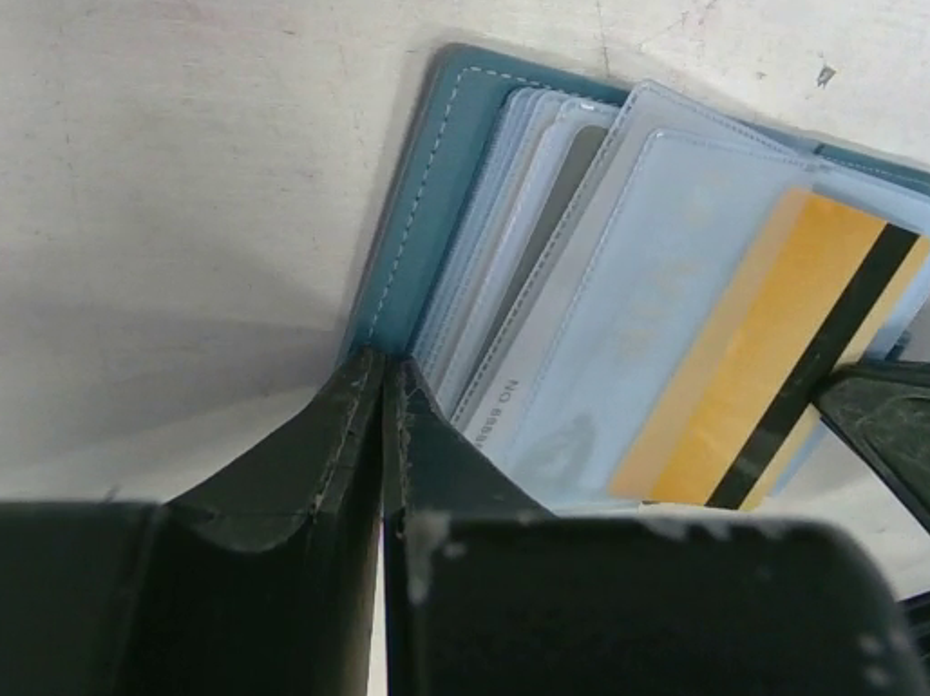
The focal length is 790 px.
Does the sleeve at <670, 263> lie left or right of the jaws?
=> right
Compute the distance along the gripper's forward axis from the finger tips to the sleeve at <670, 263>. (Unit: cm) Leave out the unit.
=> 2.4
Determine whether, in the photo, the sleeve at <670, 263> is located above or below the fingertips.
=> above
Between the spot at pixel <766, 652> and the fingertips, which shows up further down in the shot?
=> the spot at pixel <766, 652>
